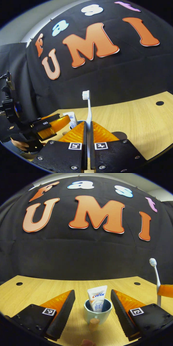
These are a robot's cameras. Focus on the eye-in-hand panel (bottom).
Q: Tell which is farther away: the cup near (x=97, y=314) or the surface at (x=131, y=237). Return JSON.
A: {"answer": "surface at (x=131, y=237)"}
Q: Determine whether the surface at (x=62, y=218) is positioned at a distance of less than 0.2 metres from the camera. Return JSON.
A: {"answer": false}
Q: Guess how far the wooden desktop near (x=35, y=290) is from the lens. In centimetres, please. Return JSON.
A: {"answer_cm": 35.7}
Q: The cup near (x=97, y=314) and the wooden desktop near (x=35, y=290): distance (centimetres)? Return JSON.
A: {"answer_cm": 40.3}
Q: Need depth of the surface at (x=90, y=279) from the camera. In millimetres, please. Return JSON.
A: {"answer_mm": 556}
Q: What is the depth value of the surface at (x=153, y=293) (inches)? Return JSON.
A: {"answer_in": 12.2}
